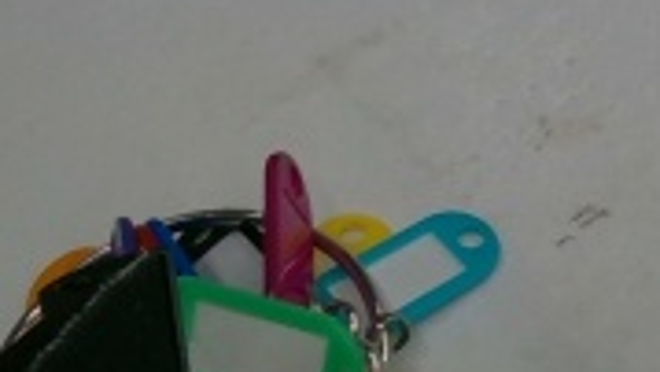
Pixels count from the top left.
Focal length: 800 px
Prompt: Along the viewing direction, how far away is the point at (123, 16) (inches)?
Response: Depth: 11.4 inches.

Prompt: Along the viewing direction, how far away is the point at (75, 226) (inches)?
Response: Depth: 8.8 inches.

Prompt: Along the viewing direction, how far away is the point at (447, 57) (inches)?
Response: Depth: 9.3 inches.

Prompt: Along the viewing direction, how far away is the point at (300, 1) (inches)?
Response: Depth: 10.8 inches.

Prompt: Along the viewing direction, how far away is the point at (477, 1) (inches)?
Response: Depth: 10.0 inches.

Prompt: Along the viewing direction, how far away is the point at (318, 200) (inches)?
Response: Depth: 8.2 inches.

